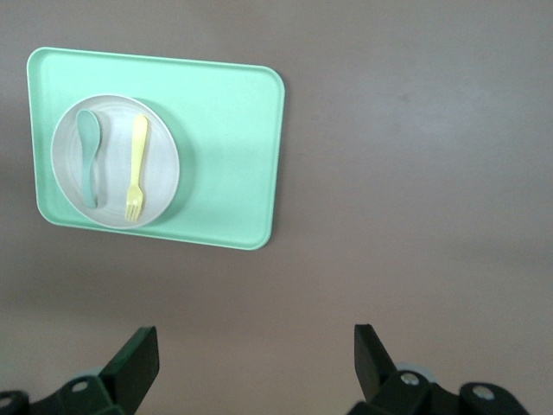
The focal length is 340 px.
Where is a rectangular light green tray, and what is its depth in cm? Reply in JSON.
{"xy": [219, 110], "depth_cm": 47.5}
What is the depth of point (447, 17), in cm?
42.2
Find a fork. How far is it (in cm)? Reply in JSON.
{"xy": [135, 196], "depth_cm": 50.9}
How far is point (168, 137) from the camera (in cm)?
48.9
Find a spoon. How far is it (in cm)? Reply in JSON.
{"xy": [87, 121], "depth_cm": 48.6}
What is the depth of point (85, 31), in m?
0.470
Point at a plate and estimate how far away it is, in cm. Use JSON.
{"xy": [116, 111], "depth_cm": 48.7}
